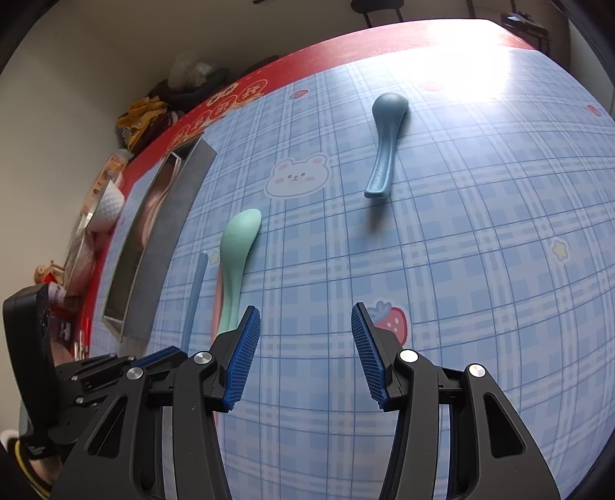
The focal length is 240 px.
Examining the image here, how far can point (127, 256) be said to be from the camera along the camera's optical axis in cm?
26.6

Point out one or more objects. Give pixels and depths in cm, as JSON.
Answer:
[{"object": "green spoon", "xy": [236, 250], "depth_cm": 18.8}, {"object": "blue spoon", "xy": [386, 135], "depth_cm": 17.2}]

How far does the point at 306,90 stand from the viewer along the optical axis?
27.9cm

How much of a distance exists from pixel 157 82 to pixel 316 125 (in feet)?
4.59

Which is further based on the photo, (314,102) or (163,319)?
(314,102)

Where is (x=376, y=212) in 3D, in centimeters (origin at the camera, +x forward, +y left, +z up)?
(16.0, -5.1, 3.0)

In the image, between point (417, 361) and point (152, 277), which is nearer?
point (417, 361)

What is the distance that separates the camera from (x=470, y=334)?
0.10 m

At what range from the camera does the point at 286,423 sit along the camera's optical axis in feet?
0.42

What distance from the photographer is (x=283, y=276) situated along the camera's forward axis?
17.4 centimetres

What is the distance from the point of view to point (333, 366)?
0.435 feet

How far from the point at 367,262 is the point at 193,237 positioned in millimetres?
195

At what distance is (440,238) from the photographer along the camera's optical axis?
0.13 metres

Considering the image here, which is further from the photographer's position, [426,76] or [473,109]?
[426,76]

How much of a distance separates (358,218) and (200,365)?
0.448ft

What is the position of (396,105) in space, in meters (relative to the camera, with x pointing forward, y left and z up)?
(0.171, -0.084, 0.135)

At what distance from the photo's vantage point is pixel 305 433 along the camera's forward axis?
12.0 cm

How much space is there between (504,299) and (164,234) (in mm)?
316
